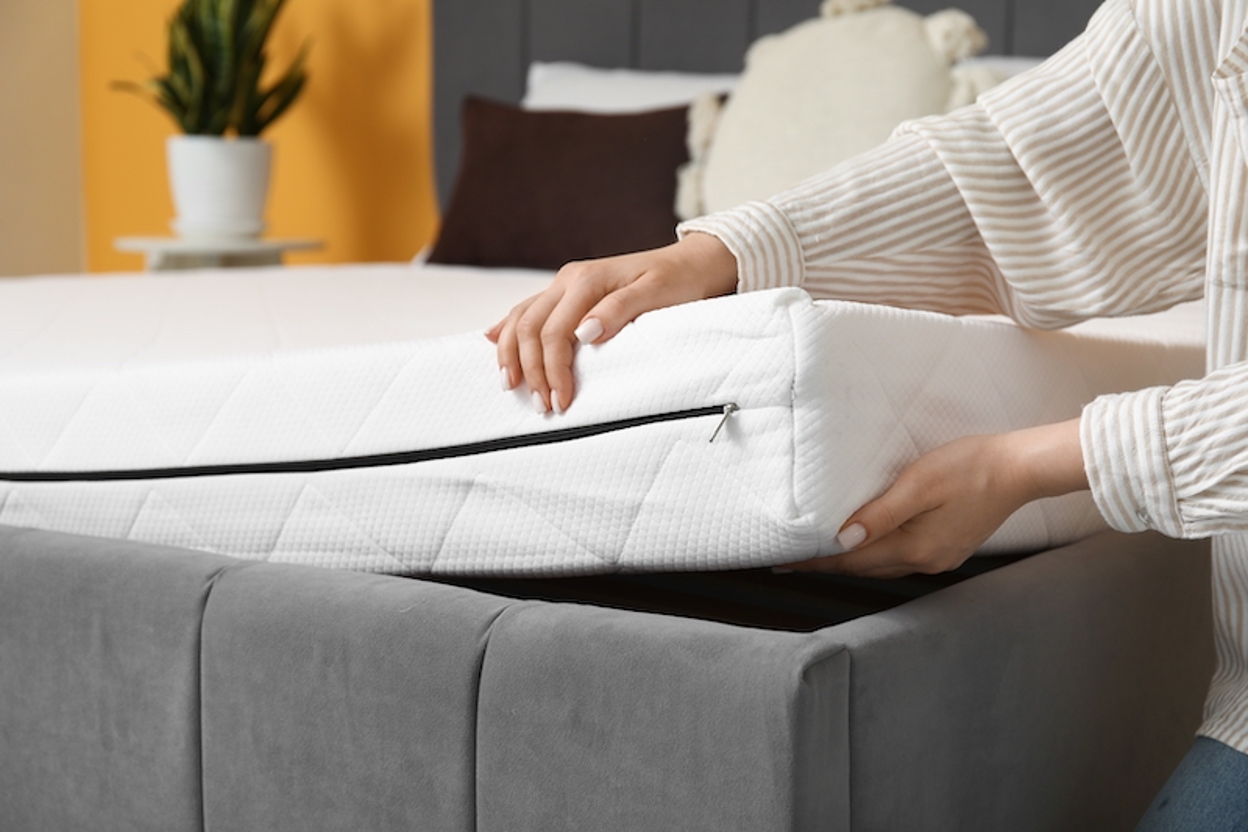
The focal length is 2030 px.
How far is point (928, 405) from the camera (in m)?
1.696
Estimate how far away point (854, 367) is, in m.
1.635
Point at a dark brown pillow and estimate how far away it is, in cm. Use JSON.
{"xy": [560, 184], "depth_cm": 319.0}
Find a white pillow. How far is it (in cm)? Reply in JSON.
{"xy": [616, 88], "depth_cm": 348.5}
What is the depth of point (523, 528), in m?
1.715
